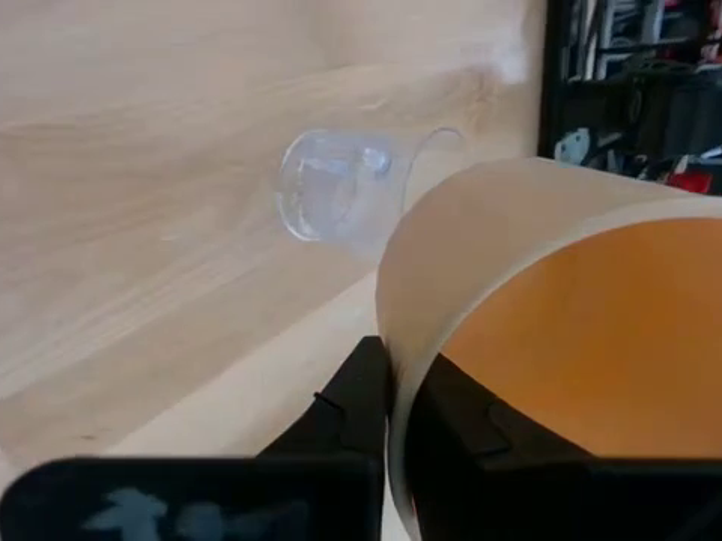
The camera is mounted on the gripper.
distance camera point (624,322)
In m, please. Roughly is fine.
0.15 m.
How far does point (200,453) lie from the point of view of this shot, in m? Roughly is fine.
0.26 m.
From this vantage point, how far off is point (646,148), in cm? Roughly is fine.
49 cm.
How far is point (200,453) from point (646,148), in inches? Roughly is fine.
19 in.
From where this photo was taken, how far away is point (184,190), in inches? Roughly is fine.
9 in.
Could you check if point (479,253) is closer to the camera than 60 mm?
Nope.
